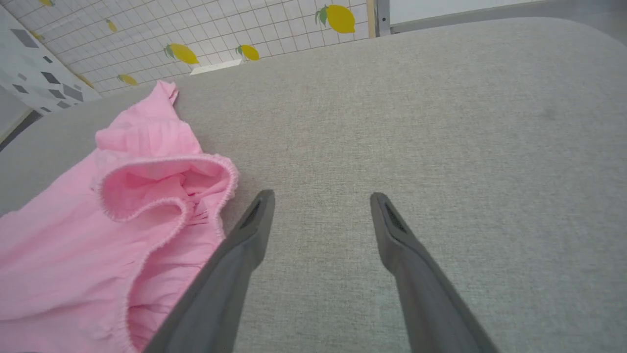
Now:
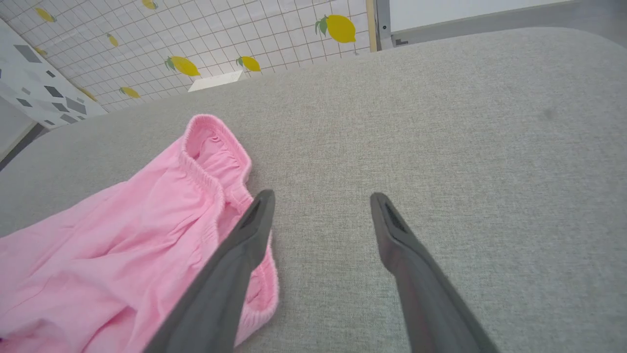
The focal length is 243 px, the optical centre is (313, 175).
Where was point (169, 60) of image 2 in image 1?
[168, 47]
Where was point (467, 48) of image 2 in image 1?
[462, 34]
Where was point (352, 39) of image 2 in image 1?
[352, 30]
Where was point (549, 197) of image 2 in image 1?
[532, 166]
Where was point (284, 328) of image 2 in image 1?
[284, 282]
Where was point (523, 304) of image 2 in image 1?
[505, 258]
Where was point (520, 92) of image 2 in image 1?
[510, 74]
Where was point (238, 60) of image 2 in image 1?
[237, 48]
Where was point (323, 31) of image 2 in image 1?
[323, 21]
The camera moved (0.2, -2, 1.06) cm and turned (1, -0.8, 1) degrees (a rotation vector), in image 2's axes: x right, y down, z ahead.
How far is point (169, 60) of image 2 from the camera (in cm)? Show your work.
Match in image 1: (168, 47)
Lens distortion: small
Without the rotation = (168, 47) rotated by (-1, 0.8, -1) degrees = (172, 56)
Disparity in y = 56 − 60 = -4 px, too small to triangulate
Depth by eye ≈ 81.9 cm
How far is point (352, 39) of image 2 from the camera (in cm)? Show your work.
Match in image 1: (352, 30)
Lens distortion: small
Without the rotation = (352, 30) rotated by (-1, 0.8, -1) degrees = (353, 35)
Disparity in y = 35 − 39 = -4 px, too small to triangulate
Depth by eye ≈ 68.8 cm
